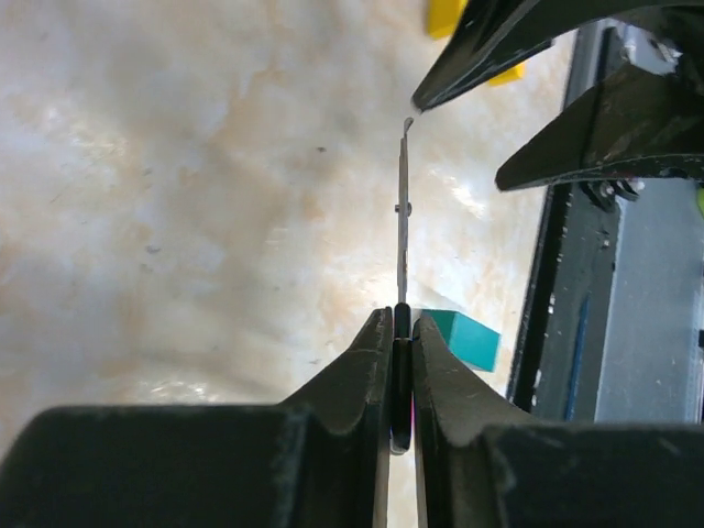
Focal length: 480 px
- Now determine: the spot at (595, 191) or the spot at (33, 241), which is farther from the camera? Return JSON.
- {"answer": "spot at (595, 191)"}
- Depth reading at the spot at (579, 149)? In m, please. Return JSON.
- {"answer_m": 0.193}
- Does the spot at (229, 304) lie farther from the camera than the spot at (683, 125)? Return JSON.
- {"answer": true}
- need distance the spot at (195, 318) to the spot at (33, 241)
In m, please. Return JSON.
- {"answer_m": 0.058}
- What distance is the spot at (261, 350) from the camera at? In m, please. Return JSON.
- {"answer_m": 0.209}
